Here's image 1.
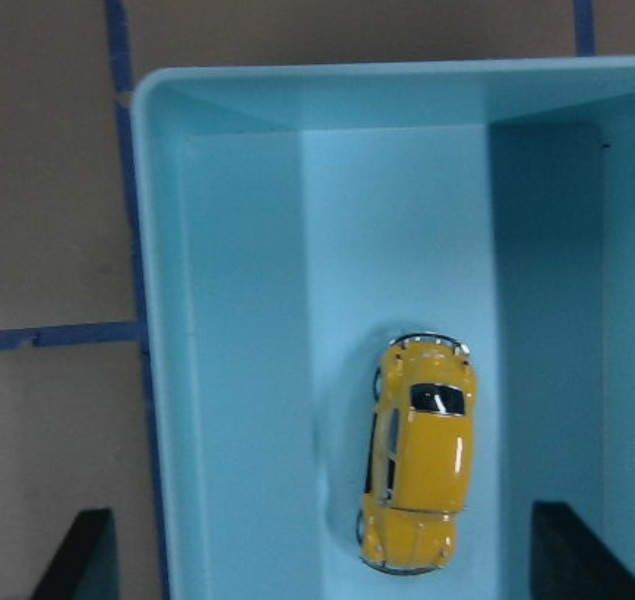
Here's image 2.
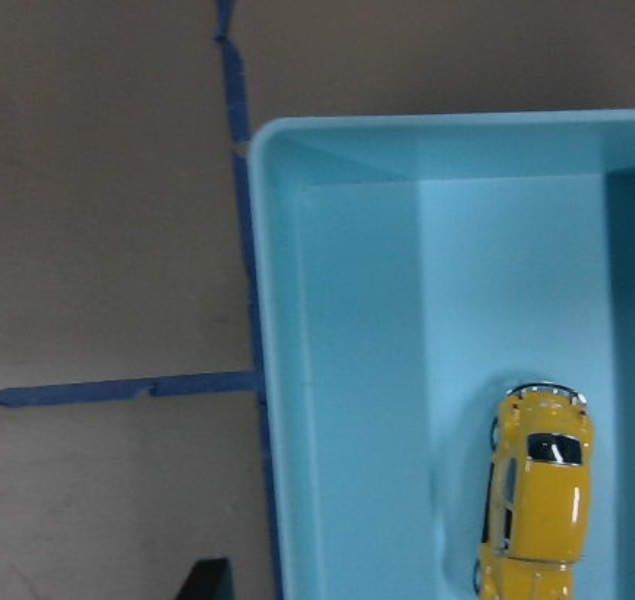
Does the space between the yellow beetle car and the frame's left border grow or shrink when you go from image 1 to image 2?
Grow.
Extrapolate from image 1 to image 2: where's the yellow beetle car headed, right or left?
Right.
